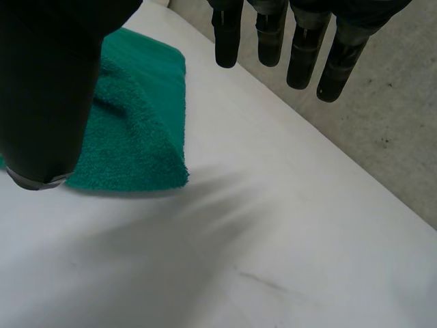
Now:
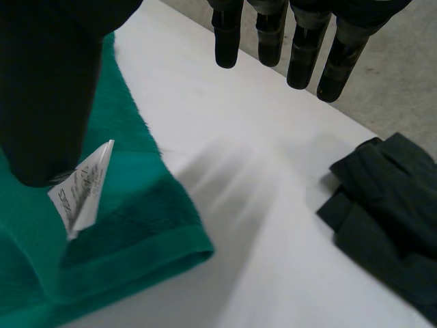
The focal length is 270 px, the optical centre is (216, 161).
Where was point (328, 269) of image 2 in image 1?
out of view
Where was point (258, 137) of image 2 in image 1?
[370, 274]
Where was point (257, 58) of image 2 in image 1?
[348, 154]
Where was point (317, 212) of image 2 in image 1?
out of view
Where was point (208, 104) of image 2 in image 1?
[313, 217]
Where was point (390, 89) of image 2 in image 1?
out of view
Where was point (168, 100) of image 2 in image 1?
[275, 208]
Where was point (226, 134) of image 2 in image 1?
[336, 265]
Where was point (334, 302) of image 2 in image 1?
out of view
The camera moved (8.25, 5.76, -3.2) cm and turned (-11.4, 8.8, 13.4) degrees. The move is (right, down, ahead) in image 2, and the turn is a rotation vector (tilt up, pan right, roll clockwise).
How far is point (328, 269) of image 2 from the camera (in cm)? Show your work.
Same point in image 1: out of view, so can't triangulate
Depth ≈ 24.5 cm
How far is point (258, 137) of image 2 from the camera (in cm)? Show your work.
Same point in image 1: (370, 274)
Lens distortion: small
With the camera's turn undone = (370, 274) rotated by (11.4, -8.8, -13.4) degrees = (327, 181)
Shift in x = 327 − 258 = 69 px
Pixels from centre = 327 − 216 = 111 px
Depth = (focal length × move right − pixels from centre × move ahead) ÷ shift = (270 × 8.25 − 111 × (-3.2)) ÷ 69 = (2227.5 − (-355.2)) ÷ 69 = 2582.7 ÷ 69 = 37.4 cm
